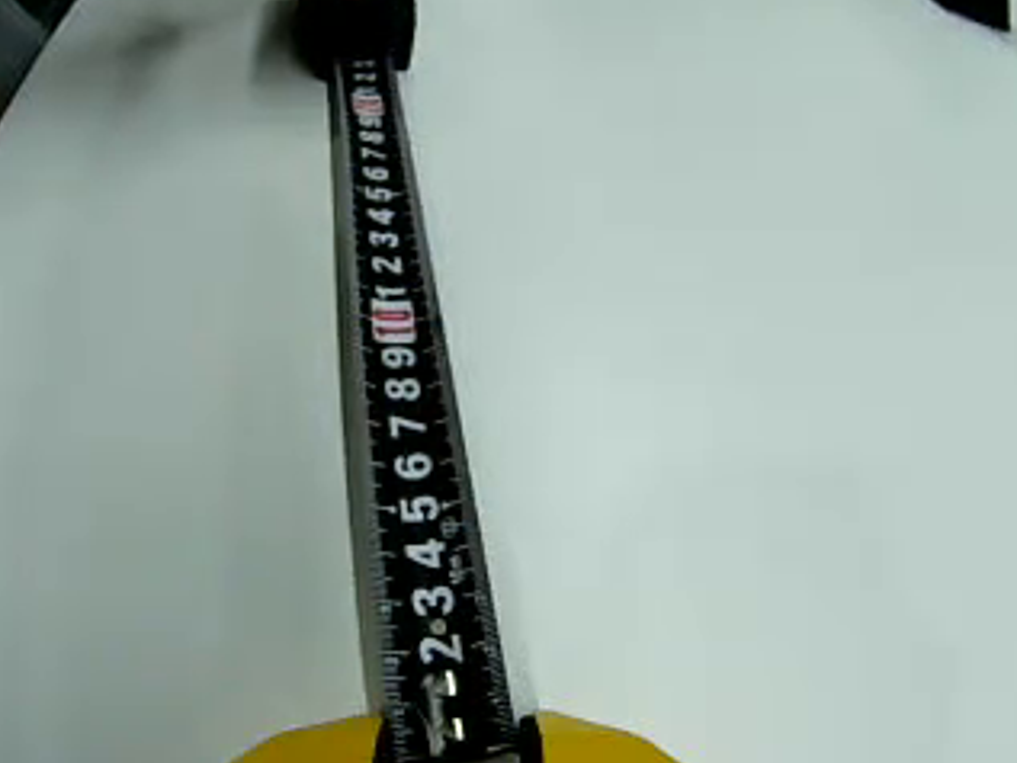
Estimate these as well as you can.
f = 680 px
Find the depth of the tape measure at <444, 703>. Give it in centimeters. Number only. 11.4
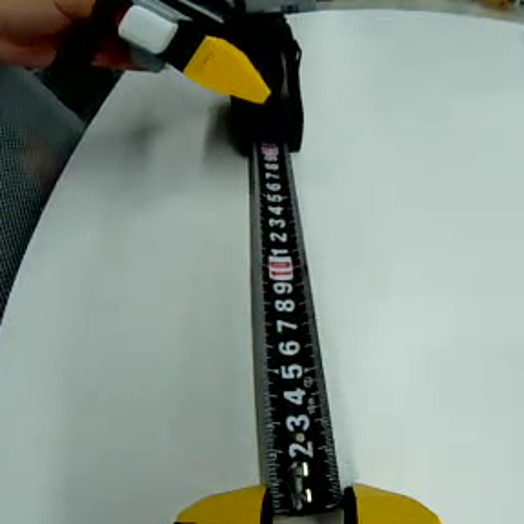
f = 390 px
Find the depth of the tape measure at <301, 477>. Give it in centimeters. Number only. 11.5
